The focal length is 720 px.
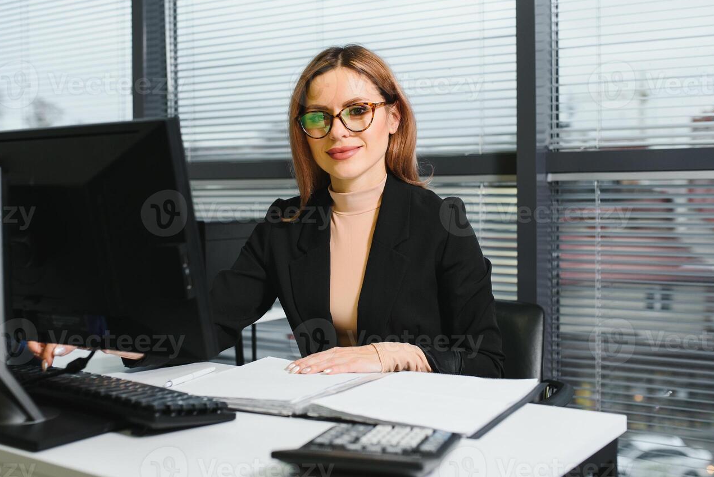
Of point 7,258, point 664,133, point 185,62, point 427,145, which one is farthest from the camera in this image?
point 185,62

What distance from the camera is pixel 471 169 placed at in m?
2.56

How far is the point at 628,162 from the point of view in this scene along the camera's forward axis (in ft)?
7.50

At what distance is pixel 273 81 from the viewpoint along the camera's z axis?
9.96 ft

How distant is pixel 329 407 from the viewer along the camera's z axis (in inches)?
40.7

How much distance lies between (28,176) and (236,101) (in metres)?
2.15

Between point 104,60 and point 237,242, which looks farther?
point 104,60

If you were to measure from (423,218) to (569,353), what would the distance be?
99cm

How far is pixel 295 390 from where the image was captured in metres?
1.15

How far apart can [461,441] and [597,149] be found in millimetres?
1646

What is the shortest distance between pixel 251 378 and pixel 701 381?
1.60 meters

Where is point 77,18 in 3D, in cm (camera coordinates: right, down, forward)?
(-137, -108, 352)

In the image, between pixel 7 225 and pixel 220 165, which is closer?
pixel 7 225

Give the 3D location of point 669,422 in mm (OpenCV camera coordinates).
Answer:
(986, 581, 2291)

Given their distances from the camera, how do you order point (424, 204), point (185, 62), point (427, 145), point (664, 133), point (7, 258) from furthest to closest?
point (185, 62) > point (427, 145) > point (664, 133) > point (424, 204) > point (7, 258)

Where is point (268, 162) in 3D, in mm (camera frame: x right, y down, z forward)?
(-366, -317, 2994)

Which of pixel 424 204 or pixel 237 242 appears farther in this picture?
pixel 237 242

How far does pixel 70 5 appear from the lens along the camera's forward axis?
354cm

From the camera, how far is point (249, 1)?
10.1 feet

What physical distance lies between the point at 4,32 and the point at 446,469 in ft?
12.3

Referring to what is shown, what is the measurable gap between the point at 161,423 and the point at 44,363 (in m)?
0.50

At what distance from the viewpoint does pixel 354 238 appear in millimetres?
1757

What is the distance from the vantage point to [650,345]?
2329 mm
